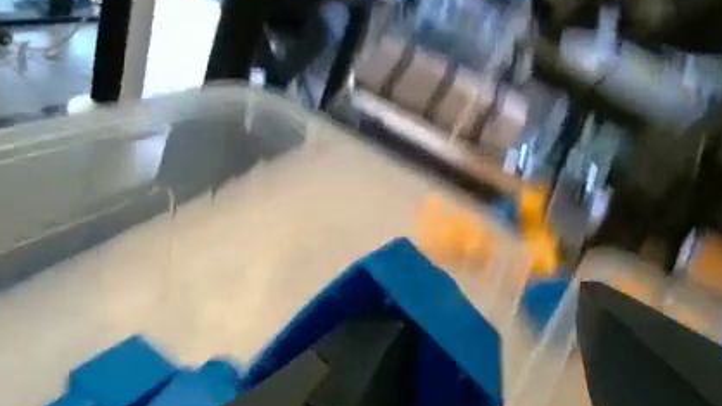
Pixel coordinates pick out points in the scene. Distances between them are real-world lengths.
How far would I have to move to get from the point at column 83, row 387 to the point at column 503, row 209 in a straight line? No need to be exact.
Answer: 441 mm
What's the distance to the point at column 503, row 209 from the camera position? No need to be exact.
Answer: 600 mm
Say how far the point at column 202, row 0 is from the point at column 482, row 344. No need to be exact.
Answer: 3775 mm
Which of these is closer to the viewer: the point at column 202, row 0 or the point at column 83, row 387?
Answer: the point at column 83, row 387
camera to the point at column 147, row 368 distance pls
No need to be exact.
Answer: 287 mm
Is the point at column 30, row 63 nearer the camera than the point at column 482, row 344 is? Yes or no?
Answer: no
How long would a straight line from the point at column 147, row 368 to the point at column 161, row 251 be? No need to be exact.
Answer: 138 mm
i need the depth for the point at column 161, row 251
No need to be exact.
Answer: 412 mm
